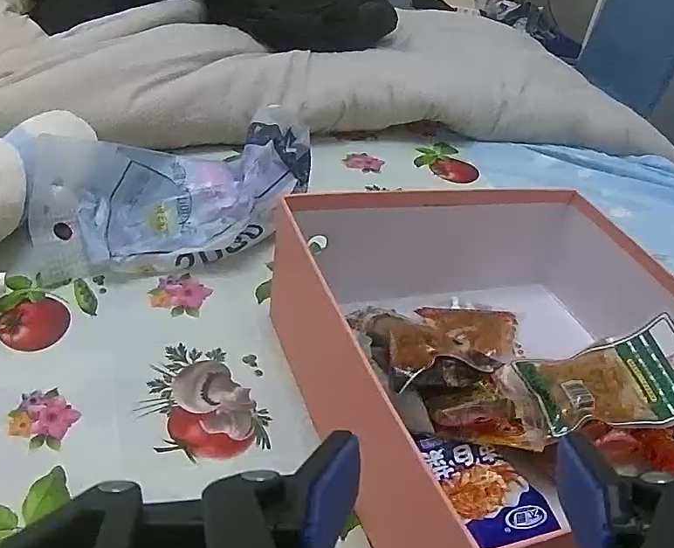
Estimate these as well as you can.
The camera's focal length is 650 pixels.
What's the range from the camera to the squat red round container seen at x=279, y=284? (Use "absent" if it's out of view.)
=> absent
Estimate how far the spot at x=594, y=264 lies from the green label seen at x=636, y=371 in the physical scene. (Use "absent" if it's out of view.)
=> Approximately 156 mm
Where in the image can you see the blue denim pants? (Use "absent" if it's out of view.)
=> absent
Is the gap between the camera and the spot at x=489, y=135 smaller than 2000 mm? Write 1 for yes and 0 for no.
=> 1
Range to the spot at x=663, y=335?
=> Approximately 484 mm
